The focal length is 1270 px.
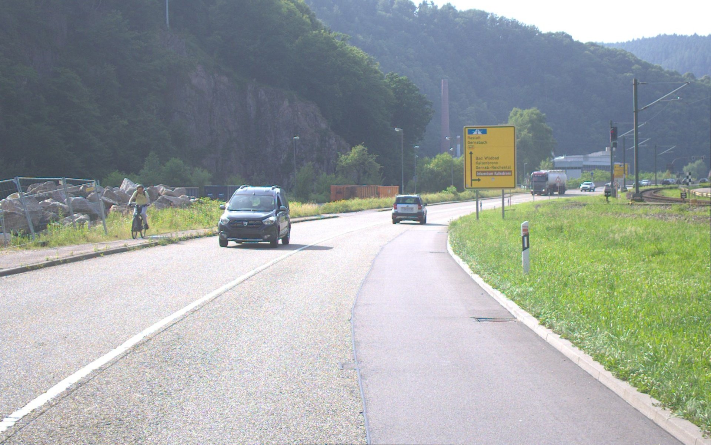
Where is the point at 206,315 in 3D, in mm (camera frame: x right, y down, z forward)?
(-1912, 1267, 16600)

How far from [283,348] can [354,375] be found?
2049 mm

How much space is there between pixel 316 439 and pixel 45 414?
2.12 metres

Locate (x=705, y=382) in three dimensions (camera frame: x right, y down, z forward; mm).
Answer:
(2580, 1198, 9300)

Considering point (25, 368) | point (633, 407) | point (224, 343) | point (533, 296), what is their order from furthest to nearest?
point (533, 296) → point (224, 343) → point (25, 368) → point (633, 407)

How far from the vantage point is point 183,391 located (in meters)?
10.3

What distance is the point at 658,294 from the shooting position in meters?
16.7

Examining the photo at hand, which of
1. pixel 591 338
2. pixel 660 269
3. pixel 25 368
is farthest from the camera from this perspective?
pixel 660 269

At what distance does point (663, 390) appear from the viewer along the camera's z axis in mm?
9407

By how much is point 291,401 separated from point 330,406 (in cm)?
35

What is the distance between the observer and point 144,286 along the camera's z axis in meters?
21.7

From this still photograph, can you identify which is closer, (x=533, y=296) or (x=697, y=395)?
(x=697, y=395)

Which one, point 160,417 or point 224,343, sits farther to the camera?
point 224,343

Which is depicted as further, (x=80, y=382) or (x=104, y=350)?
(x=104, y=350)

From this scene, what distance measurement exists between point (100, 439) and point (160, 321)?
7.67 m

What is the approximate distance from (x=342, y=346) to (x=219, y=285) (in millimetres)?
8855

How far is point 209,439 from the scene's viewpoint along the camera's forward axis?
8261 mm

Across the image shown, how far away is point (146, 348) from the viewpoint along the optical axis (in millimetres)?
13084

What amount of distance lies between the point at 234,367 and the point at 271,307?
20.8 ft

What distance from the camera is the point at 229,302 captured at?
18.7m

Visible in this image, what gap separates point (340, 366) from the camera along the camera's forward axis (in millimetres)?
11862

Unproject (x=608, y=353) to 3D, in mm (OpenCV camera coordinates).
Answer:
(2321, 1228, 11551)

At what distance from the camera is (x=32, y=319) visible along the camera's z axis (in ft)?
51.9
